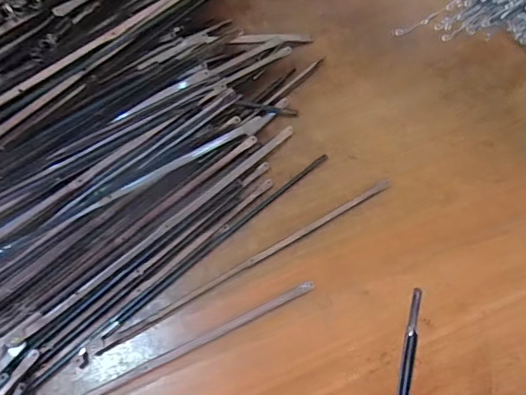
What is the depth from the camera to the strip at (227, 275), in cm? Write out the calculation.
Edges: (99, 351), (388, 183)
Real size parallel to the image plane ~ 17.8 cm
Size in pixels = sqrt((388 - 99)**2 + (351 - 183)**2) = 334 px
Focal length ~ 450 px
Distance = focal length * real size / size in pixels = 450 * 17.8 / 334 = 24.0 cm
